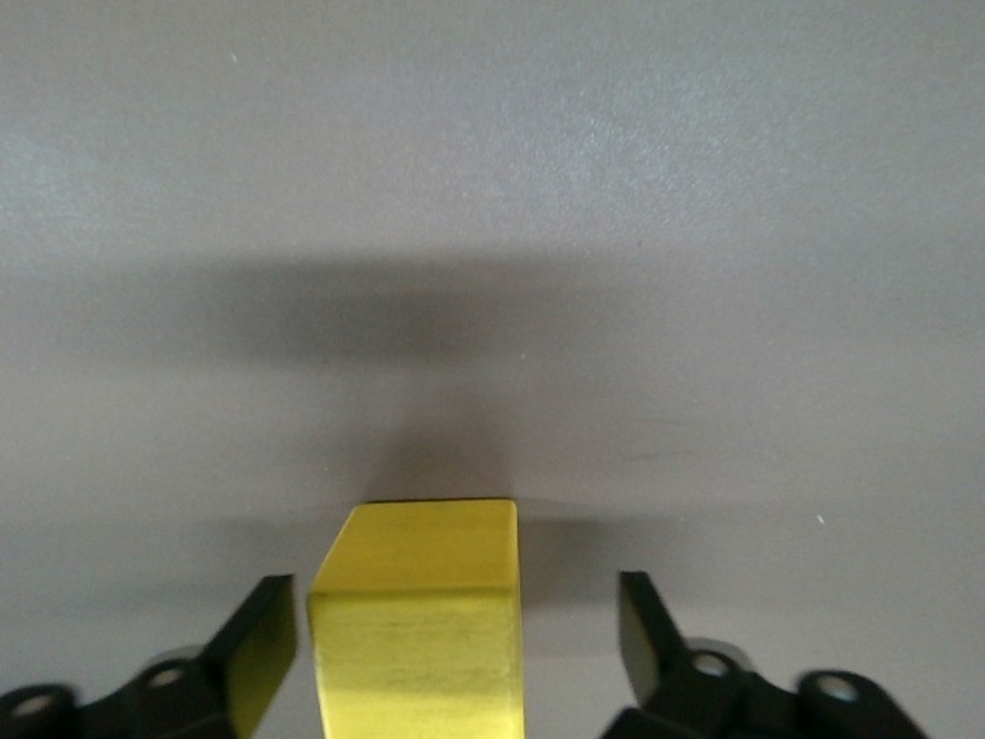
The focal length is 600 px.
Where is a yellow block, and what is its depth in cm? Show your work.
Position in the image: (416, 591)
Edge pixels: (310, 623), (519, 618)
Apparent span = √((519 - 310)² + (623 - 618)²) = 209 px
Real span ≈ 4.8 cm
Distance = focal length · real span / apparent span = 600 · 4.8 / 209 = 13.8 cm
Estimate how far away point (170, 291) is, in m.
0.169
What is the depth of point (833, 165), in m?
0.155
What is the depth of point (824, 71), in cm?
15.0
